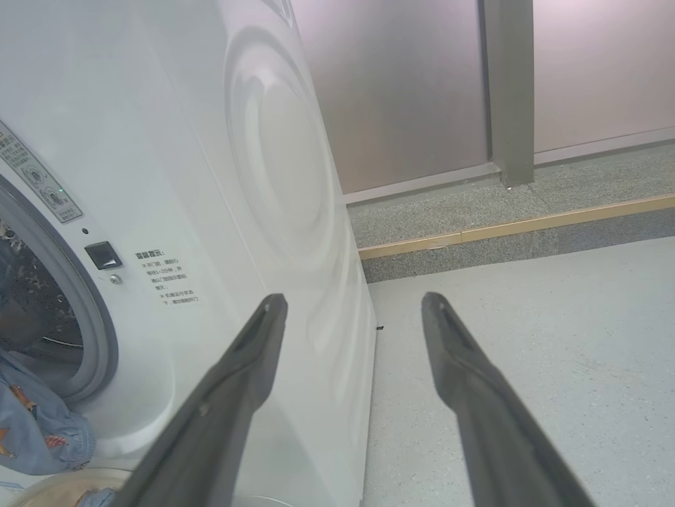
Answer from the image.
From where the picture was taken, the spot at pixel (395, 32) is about 101.7 cm away.
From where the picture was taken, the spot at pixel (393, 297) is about 91.9 cm away.
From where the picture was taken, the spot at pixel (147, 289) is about 26.7 cm away.
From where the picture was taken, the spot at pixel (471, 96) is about 107.3 cm away.
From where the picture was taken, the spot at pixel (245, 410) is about 7.9 cm away.
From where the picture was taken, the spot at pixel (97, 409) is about 40.9 cm away.
